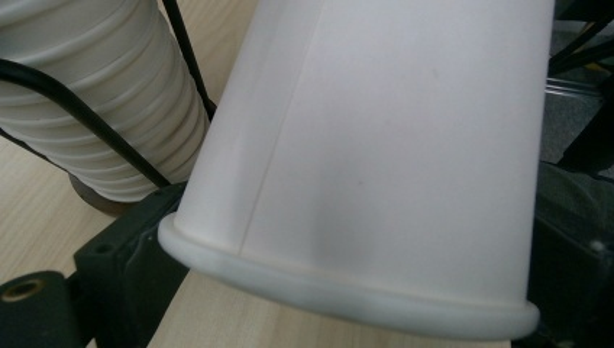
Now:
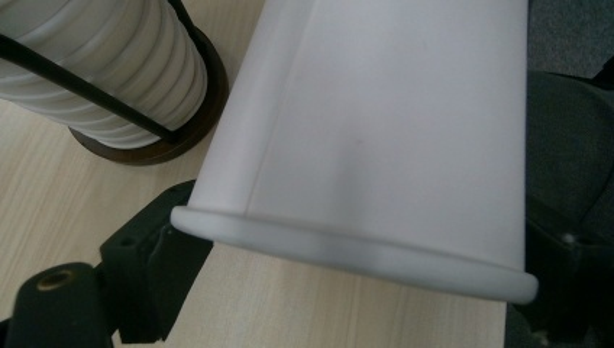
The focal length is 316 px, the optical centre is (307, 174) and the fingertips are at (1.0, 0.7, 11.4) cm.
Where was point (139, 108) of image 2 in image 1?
[149, 159]
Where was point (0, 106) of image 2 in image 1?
[8, 154]
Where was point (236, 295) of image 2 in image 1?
out of view
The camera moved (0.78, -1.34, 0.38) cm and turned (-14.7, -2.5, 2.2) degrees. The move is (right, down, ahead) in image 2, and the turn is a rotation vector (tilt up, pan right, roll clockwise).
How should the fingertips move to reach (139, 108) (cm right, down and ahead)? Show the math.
Match in image 1: (149, 159)
Lens distortion: small
With the camera's turn undone = (149, 159) rotated by (14.7, 2.5, -2.2) degrees = (157, 82)
Shift in y = 82 − 108 = -26 px
Pixels from centre = 82 − 174 = -92 px
Depth = (focal length × move down − pixels from centre × move ahead) / shift = (316 × (-1.34) − (-92) × 0.38) / (-26) = (-423.44 − (-34.96)) / (-26) = -388.48 / (-26) = 14.9 cm
Right of the camera = (x − centre x) × depth / focal length = (139 − 307) × 14.9 / 316 = -7.9 cm
Down from the camera = (y − centre y) × depth / focal length = (108 − 174) × 14.9 / 316 = -3.1 cm
Offset = (right, down, depth) − fingertips = (-7.9, -3.1, 14.9) − (1.0, 0.7, 11.4) = (-8.9, -3.8, 3.5) cm
Would closing now pinch that exact spot? no
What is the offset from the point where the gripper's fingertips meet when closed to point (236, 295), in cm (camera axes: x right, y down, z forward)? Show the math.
Match in image 1: out of view, so can't triangulate
Depth by eye ≈ 18.7 cm
Right of the camera = (x − centre x) × depth / focal length = (236 − 307) × 18.7 / 316 = -4.2 cm
Down from the camera = (y − centre y) × depth / focal length = (295 − 174) × 18.7 / 316 = 7.2 cm
Offset = (right, down, depth) − fingertips = (-4.2, 7.2, 18.7) − (1.0, 0.7, 11.4) = (-5.2, 6.5, 7.3) cm
Would closing now pinch that exact spot? no
